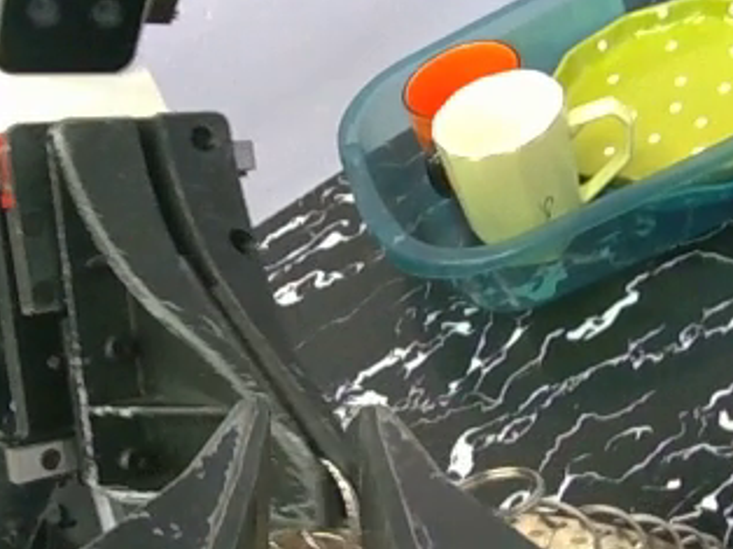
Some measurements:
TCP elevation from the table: 34 centimetres
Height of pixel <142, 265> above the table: 33 centimetres
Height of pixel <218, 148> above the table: 33 centimetres
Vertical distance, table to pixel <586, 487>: 0 centimetres
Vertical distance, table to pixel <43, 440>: 30 centimetres
